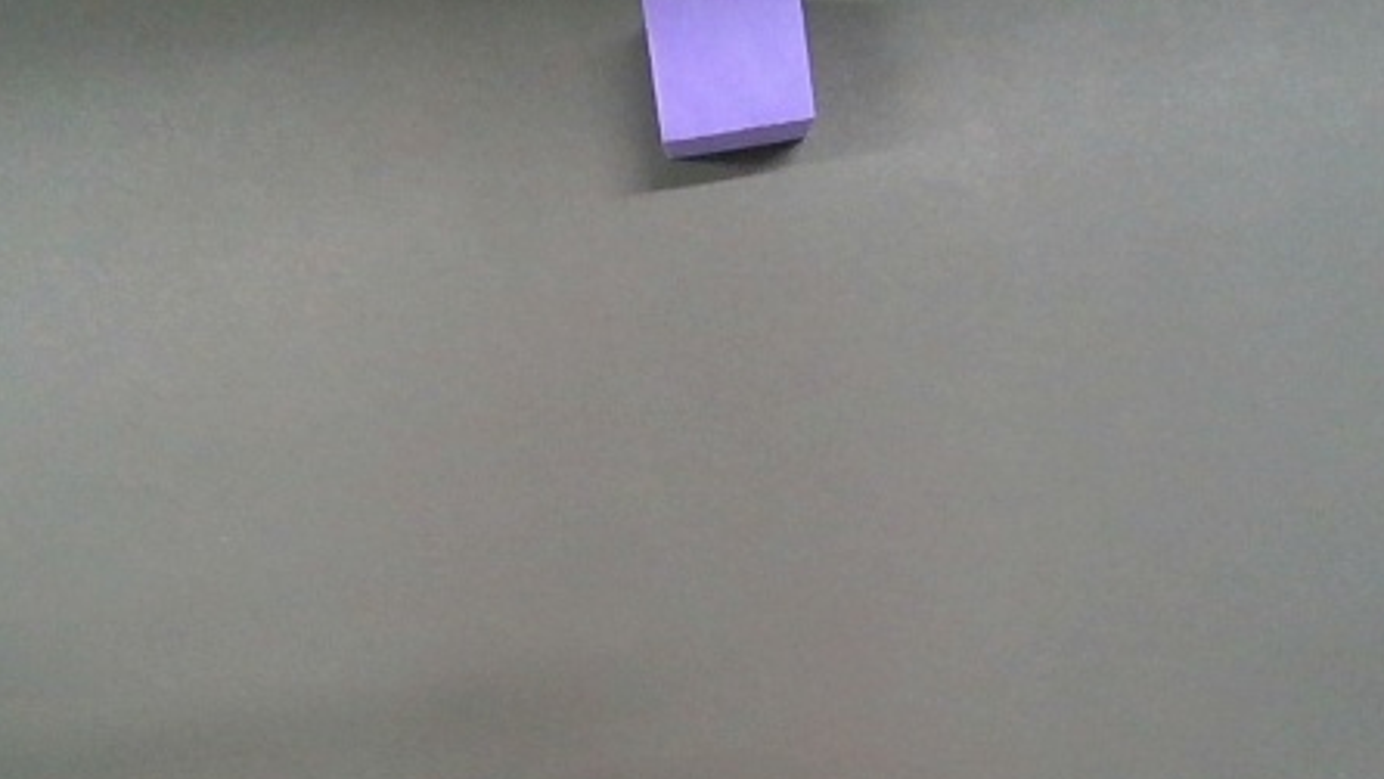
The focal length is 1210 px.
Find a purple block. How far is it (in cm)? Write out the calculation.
Position in the image: (724, 35)
Edge pixels: (654, 71), (805, 48)
Size in pixels = sqrt((805 - 654)^2 + (71 - 48)^2) = 153 px
True size: about 5.9 cm
Distance = focal length * true size / size in pixels = 1210 * 5.9 / 153 = 46.7 cm
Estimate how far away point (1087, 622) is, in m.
0.556
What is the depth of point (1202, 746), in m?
0.563
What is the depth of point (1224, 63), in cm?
50.9
